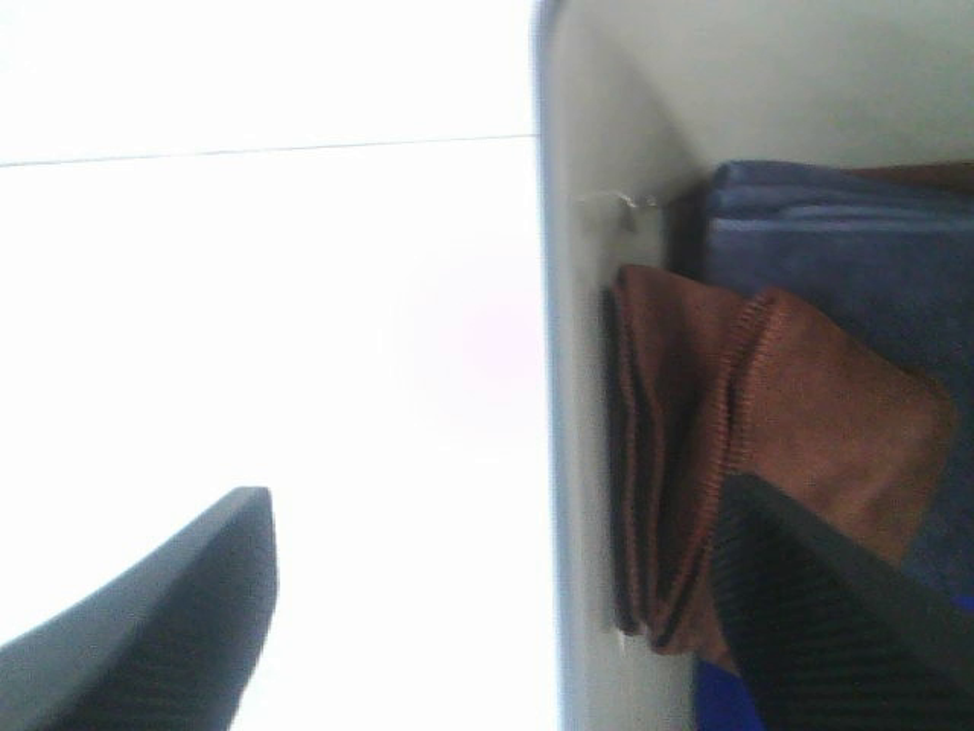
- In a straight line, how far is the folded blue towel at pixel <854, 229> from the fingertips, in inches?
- Around 11.5 inches, I'd say.
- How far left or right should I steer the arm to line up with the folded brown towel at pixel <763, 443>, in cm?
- That's 10.6 centimeters right.
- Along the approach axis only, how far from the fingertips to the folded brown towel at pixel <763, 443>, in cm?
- Close to 15.0 centimeters.
